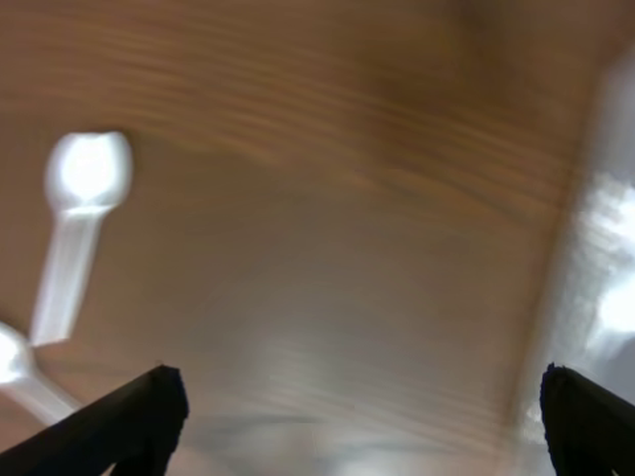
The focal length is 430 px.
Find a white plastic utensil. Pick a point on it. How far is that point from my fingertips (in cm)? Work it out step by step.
Where the fingertips would meet: at (354, 391), depth ~ 9.5 cm
White plastic utensil: at (87, 173), depth ~ 33.8 cm
Ahead = object depth - fingertip depth = 33.8 - 9.5 = 24.3 cm
Right of the fingertips ~ -21.3 cm
Down from the fingertips ~ -8.5 cm
Distance = sqrt(ahead**2 + right**2 + down**2) = sqrt(24.3**2 + (-21.3)**2 + (-8.5)**2) = 33.4 cm
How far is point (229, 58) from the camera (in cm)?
33.9
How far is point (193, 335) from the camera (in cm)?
33.5
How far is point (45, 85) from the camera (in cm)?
34.3
